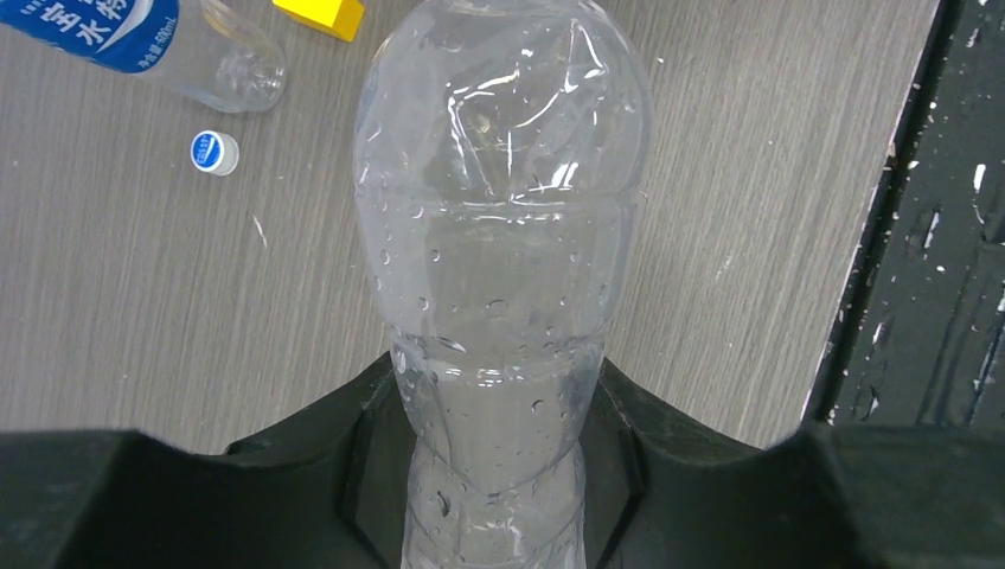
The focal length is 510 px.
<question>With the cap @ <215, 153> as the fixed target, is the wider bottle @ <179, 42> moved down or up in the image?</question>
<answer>Down.</answer>
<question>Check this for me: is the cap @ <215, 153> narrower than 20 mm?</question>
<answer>No.</answer>
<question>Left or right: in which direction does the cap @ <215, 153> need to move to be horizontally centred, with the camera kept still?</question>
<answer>Right.</answer>
